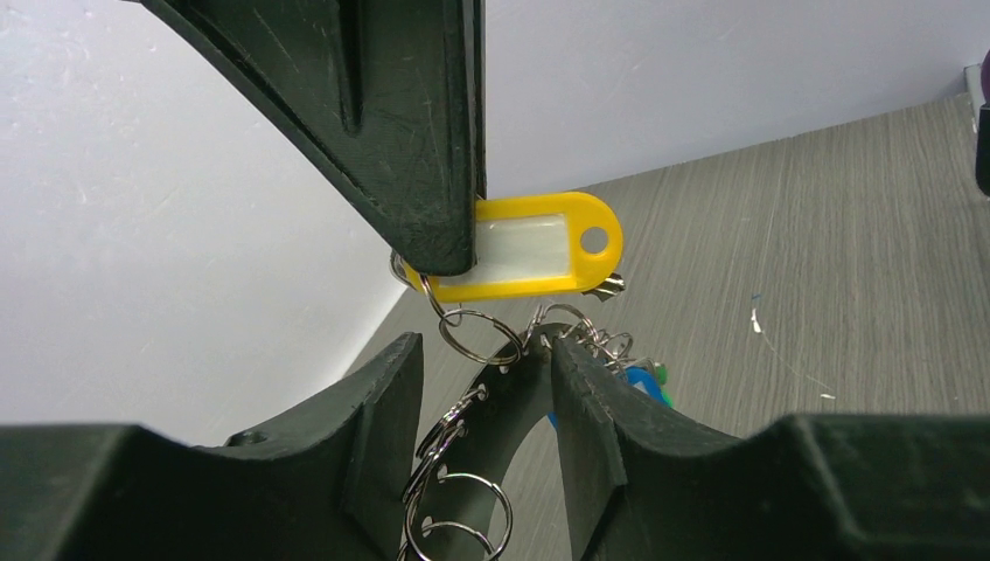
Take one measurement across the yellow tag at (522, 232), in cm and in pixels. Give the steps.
Actual size ≈ 2.1 cm
Endpoints: (519, 198), (528, 295)
Apparent size = sqrt((528 - 519)^2 + (295 - 198)^2) = 97 px
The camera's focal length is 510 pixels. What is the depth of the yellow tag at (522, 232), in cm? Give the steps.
Distance from the camera = focal length * actual size / apparent size = 510 * 2.1 / 97 = 11.0 cm
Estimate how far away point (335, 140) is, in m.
0.099
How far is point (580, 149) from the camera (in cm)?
74.2
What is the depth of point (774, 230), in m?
0.483
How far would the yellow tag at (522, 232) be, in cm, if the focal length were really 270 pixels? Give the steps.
Distance from the camera = focal length * actual size / apparent size = 270 * 2.1 / 97 = 5.8 cm
